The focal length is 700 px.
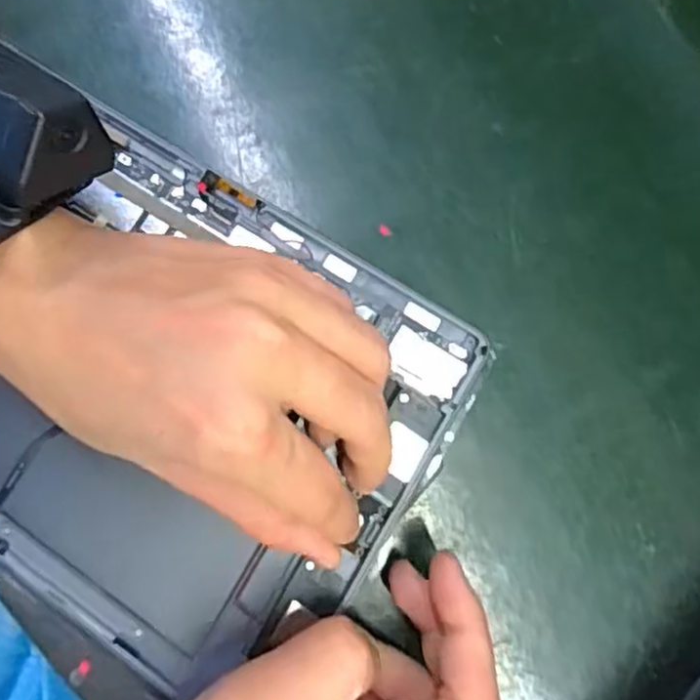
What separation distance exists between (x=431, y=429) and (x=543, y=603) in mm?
83

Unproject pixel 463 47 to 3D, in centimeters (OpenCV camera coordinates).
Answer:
(5.3, -14.5, 31.7)

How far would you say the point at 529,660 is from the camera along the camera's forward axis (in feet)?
1.000

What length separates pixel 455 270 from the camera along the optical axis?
1.021 feet

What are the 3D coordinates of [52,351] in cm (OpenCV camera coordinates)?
(-9.0, -0.1, 20.3)

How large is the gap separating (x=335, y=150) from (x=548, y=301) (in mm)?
111

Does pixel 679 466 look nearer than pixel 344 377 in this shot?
No

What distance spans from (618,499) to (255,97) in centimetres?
22.7

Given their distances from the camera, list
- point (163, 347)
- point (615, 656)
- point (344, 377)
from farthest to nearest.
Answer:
point (615, 656), point (344, 377), point (163, 347)

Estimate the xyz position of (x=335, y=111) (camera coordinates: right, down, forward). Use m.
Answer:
(-0.007, -0.112, 0.309)

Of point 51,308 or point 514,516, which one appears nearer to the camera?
point 51,308

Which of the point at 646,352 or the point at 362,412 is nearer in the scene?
the point at 362,412

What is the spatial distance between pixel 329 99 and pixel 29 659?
0.358 metres

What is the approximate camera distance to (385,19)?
0.314 meters

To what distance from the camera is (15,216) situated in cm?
20.3

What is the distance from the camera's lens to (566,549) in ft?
1.019

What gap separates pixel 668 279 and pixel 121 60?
0.861ft

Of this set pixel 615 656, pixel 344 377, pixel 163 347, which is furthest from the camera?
pixel 615 656

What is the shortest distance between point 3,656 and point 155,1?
1.215 ft

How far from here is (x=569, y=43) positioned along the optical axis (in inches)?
12.53

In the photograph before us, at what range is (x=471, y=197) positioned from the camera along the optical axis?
1.029ft

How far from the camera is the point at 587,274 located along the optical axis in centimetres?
31.4

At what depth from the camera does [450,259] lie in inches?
12.25
